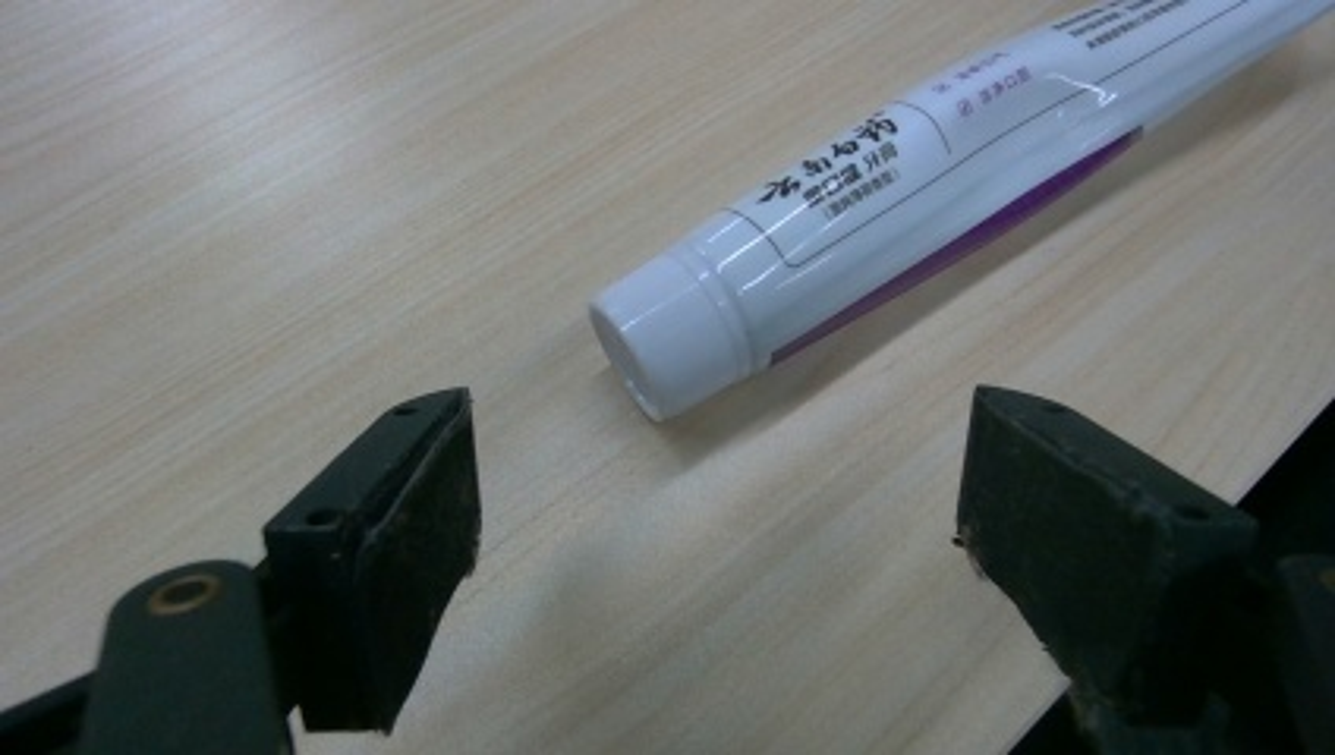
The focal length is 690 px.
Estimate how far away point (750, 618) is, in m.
0.12
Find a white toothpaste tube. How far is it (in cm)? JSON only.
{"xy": [924, 180], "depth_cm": 13.1}
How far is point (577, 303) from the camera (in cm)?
15.2
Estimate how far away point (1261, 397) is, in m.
0.14
